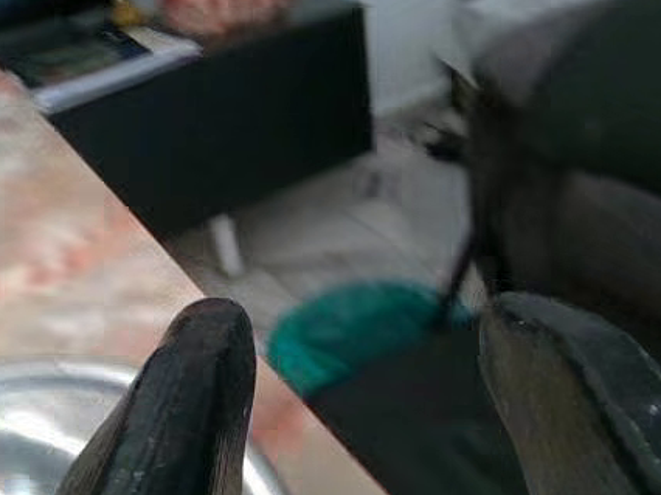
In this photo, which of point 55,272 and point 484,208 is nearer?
point 55,272

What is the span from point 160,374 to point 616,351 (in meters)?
0.05

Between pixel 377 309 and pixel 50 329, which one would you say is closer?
pixel 50 329

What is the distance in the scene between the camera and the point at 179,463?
60 millimetres

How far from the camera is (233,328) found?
0.280ft

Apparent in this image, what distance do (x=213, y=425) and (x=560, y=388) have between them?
41 mm

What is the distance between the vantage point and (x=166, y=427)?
0.209ft

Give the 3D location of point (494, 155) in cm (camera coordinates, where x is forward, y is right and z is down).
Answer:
(94.8, 24.0, -13.4)

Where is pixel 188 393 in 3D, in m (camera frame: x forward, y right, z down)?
(0.068, -0.016, 0.016)

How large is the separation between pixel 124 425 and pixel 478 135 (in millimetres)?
984

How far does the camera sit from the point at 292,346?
3.037ft

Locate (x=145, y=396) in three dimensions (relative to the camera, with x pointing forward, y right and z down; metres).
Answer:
(0.069, -0.021, 0.017)

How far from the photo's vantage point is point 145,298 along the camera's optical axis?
0.908 feet

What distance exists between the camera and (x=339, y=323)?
0.94m

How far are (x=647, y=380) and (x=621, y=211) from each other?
853 millimetres

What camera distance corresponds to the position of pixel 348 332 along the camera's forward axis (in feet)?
3.03

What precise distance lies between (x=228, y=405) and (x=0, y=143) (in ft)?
1.51

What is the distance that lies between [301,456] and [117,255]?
0.16 m

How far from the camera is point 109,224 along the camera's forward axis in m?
0.34

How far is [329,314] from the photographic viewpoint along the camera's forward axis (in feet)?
3.14
